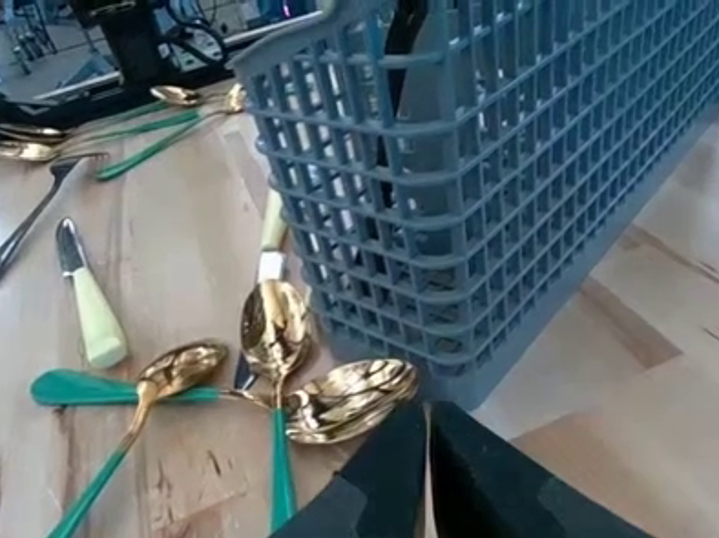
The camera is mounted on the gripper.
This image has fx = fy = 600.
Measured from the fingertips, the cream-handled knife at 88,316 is 274 millimetres away.
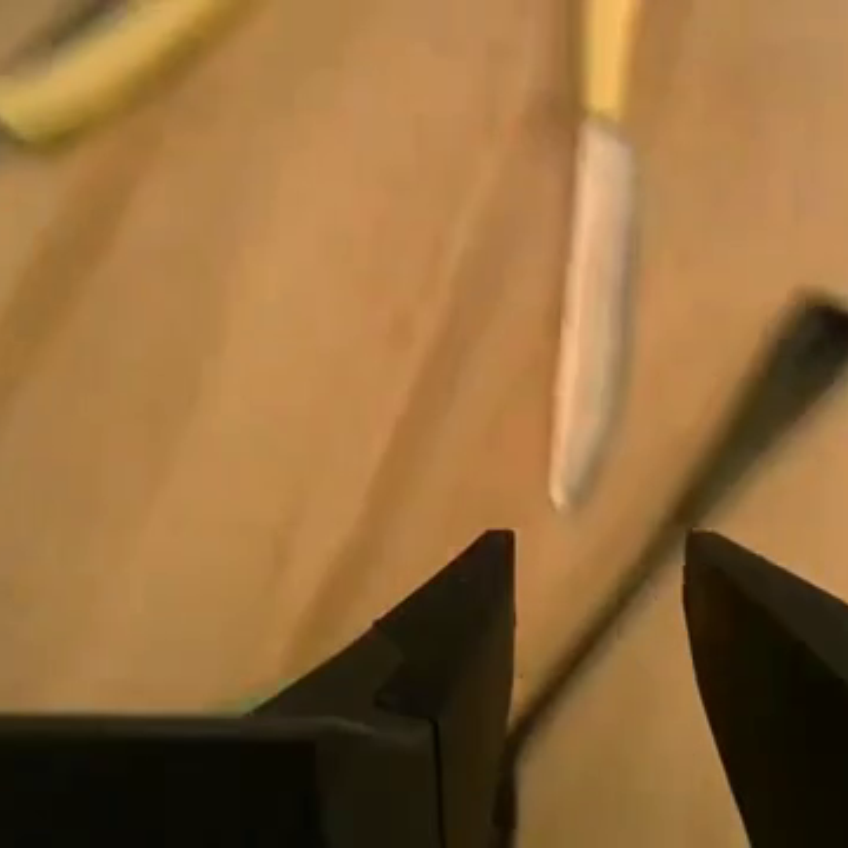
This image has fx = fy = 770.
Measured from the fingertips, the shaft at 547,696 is 75 millimetres away.
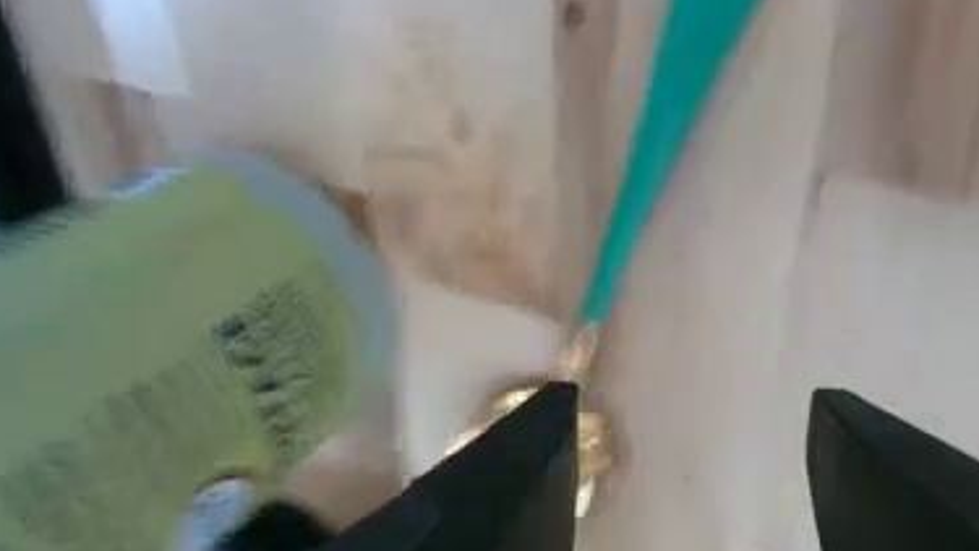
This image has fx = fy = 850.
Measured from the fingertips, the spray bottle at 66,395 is 85 millimetres away.
